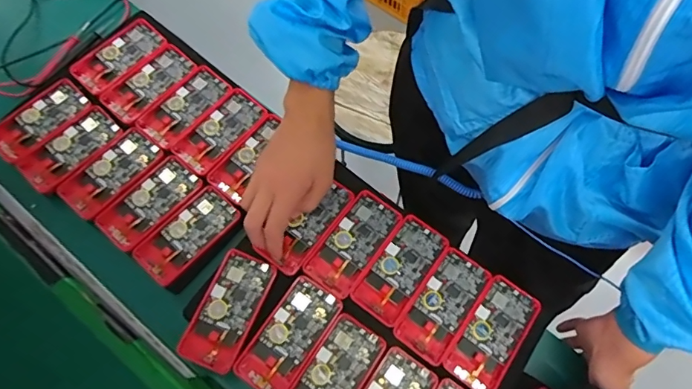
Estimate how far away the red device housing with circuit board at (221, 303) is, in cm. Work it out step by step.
Edges: (256, 258), (199, 365)
True size ≈ 13.4 cm
Size in pixels = √((256 - 199)² + (365 - 258)²) = 121 px
Focal length ≈ 470 px
Depth = focal length · true size / size in pixels = 470 · 13.4 / 121 = 52.0 cm
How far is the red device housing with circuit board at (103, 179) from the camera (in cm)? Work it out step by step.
Edges: (71, 208), (149, 139)
True size ≈ 13.3 cm
Size in pixels = √((149 - 71)² + (208 - 139)²) = 104 px
Depth = focal length · true size / size in pixels = 470 · 13.3 / 104 = 60.1 cm
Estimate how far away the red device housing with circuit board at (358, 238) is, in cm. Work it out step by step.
Edges: (382, 200), (321, 286)
True size ≈ 12.5 cm
Size in pixels = √((382 - 321)² + (286 - 200)²) = 105 px
Depth = focal length · true size / size in pixels = 470 · 12.5 / 105 = 56.0 cm
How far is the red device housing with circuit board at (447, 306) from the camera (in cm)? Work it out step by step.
Edges: (475, 263), (412, 350)
True size ≈ 12.5 cm
Size in pixels = √((475 - 412)² + (350 - 263)²) = 107 px
Depth = focal length · true size / size in pixels = 470 · 12.5 / 107 = 54.9 cm
